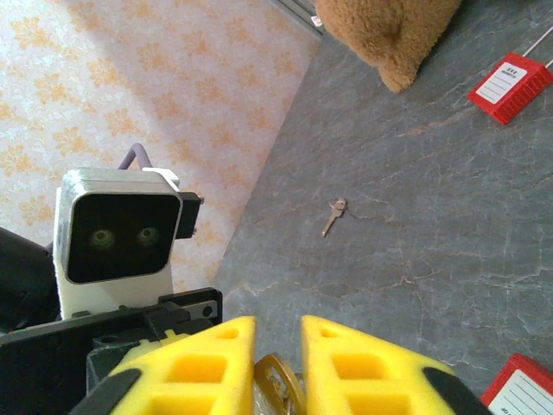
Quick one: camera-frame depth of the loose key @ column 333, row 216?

about 42.3 cm

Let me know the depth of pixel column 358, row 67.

about 52.7 cm

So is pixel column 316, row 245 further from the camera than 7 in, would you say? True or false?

true

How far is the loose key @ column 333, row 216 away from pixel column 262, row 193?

about 25.1 cm

